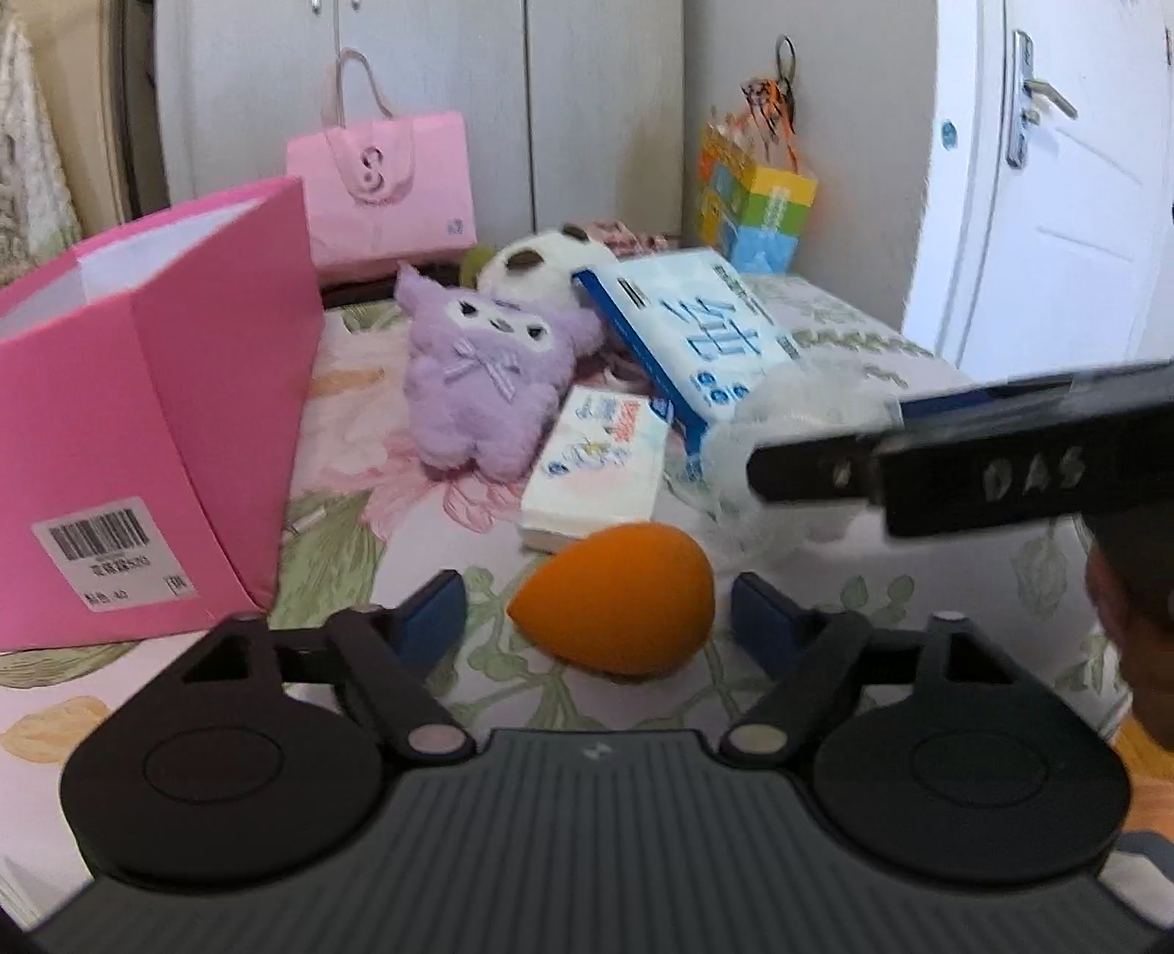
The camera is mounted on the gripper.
Operator: Looking from the bottom of the picture upward, is the purple plush seen later than the orange sponge?
Robot: yes
Operator: Tapping the pink box at column 156, row 356 on its right edge sends it which way, away from the centre or toward the centre of the image?
Robot: away from the centre
Operator: If this photo were printed as a transparency, would the pink box at column 156, row 356 appear on the left or right when viewed face-up?
Robot: left
